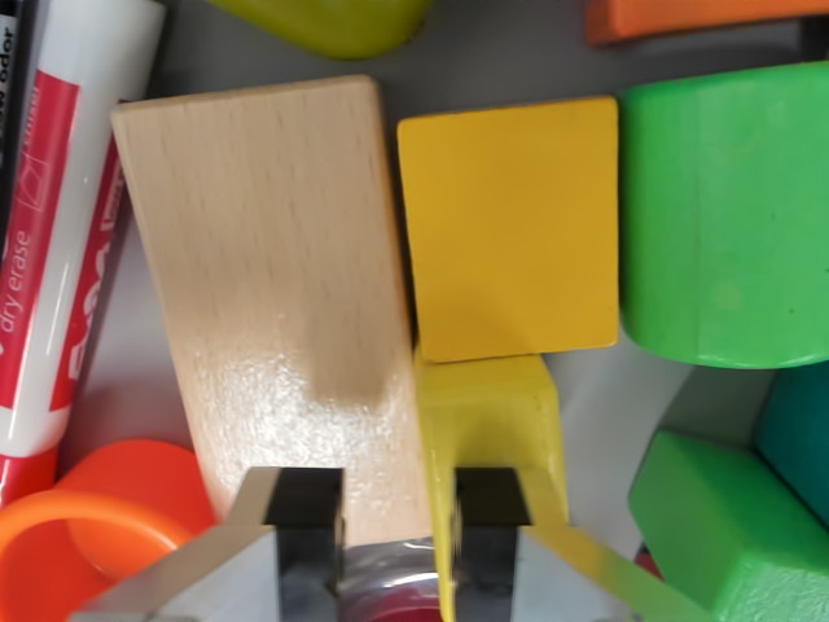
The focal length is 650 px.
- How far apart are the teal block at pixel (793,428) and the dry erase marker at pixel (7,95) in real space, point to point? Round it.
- About 0.17 metres apart.
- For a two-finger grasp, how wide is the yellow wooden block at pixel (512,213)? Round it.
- Somewhere near 0.03 metres.
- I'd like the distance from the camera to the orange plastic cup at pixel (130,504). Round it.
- I'd say 0.12 metres.
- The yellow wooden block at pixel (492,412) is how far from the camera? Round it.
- Estimated at 0.10 metres.
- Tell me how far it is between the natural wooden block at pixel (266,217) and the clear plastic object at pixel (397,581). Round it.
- I get 0.09 metres.
